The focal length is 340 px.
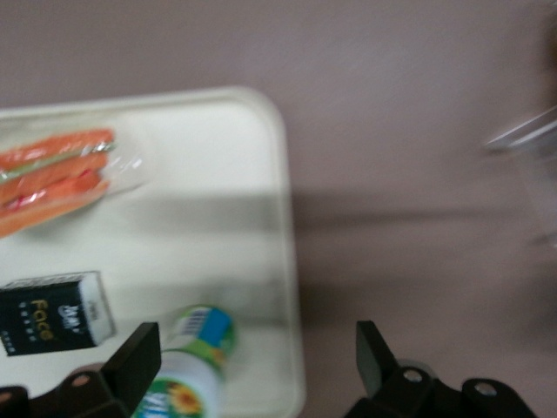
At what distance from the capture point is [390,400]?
0.274 feet

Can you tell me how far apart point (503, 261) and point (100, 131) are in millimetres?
309

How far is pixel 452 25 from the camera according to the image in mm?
221

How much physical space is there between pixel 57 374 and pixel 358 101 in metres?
0.332

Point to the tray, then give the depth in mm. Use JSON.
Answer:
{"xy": [253, 157], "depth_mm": 243}

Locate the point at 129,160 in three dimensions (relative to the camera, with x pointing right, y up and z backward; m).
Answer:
(-0.113, 0.036, -0.247)

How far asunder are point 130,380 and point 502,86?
27.2 cm

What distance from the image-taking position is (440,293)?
10.13 inches

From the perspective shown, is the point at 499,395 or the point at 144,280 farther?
the point at 144,280

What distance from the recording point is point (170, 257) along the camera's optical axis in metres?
0.261

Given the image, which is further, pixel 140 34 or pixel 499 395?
pixel 140 34

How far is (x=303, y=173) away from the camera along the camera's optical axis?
0.245m

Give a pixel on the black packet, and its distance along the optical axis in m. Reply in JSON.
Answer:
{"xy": [54, 312], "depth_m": 0.241}

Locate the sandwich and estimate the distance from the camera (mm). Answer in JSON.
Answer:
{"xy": [57, 178], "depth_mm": 211}

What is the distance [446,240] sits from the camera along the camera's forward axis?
0.249 metres

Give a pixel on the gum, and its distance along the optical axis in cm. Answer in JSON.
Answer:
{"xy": [193, 357], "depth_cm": 20.7}

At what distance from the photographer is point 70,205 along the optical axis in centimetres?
22.1

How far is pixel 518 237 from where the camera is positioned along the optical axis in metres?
0.246

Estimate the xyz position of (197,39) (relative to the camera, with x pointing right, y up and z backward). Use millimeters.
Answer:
(-58, 118, -231)

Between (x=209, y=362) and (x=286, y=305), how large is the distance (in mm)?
76

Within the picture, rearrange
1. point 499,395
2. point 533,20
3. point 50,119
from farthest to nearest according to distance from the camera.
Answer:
point 50,119 > point 533,20 > point 499,395
